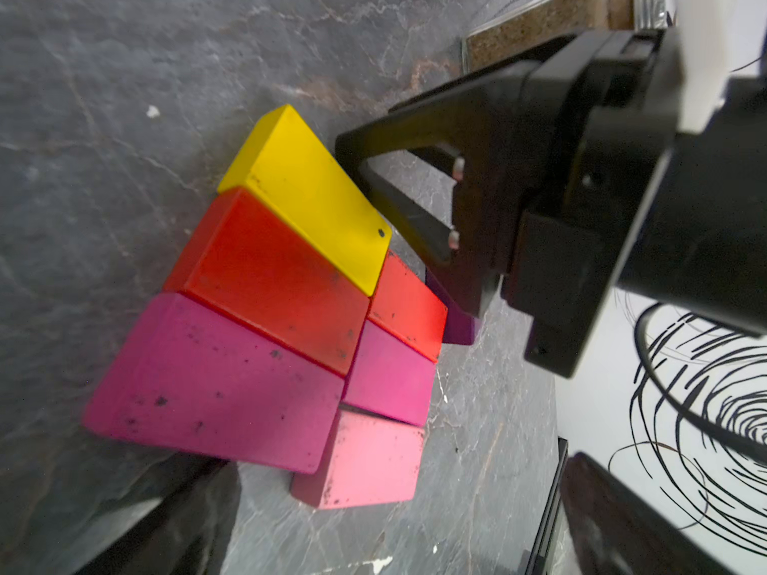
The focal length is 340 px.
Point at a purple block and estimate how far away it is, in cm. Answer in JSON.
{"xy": [392, 374], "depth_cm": 13.9}
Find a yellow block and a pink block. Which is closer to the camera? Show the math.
Yellow block: pixel (284, 166), depth ≈ 9.9 cm
Pink block: pixel (204, 389), depth ≈ 7.8 cm
Depths: 7.8 < 9.9
Closer to the camera: pink block
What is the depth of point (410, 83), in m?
0.19
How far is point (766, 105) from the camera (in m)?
0.07
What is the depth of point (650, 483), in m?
0.50
